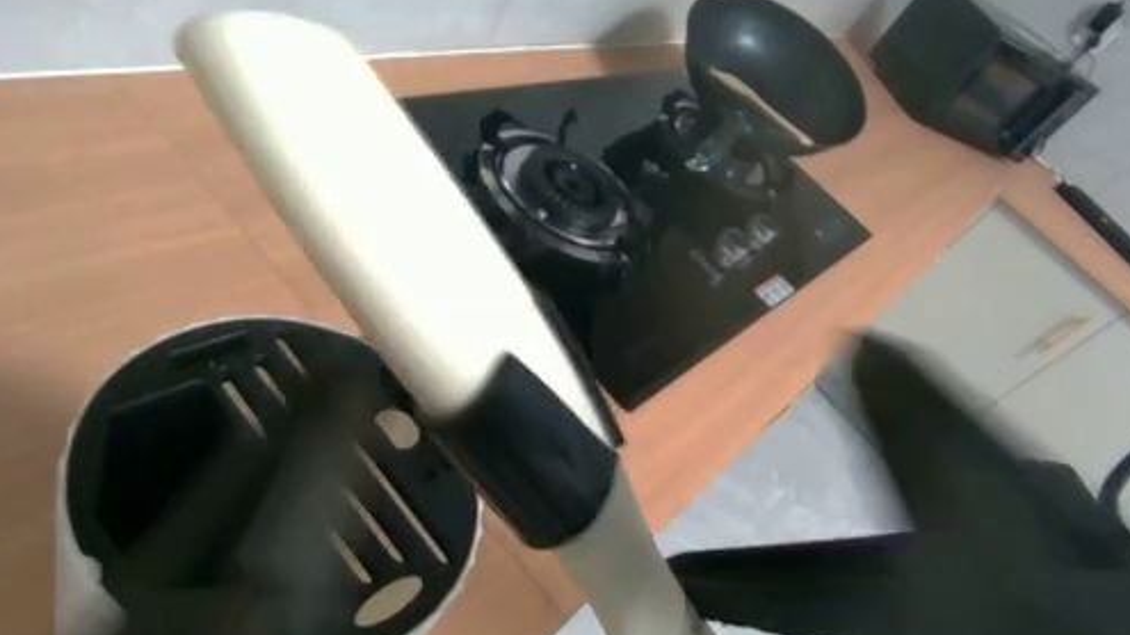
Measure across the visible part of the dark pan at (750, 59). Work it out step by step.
Physical span ~ 26.7 cm
Edge pixels: (687, 24), (863, 122)
Span in pixels = sqrt((863 - 687)**2 + (122 - 24)**2) = 201 px
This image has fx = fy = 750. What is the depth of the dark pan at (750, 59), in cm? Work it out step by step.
Distance from the camera = focal length * physical span / span in pixels = 750 * 26.7 / 201 = 99.6 cm
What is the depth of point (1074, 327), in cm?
159.2
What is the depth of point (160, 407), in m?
0.260
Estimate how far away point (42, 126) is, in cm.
52.6
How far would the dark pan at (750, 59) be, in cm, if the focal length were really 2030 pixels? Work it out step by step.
Distance from the camera = focal length * physical span / span in pixels = 2030 * 26.7 / 201 = 269.7 cm
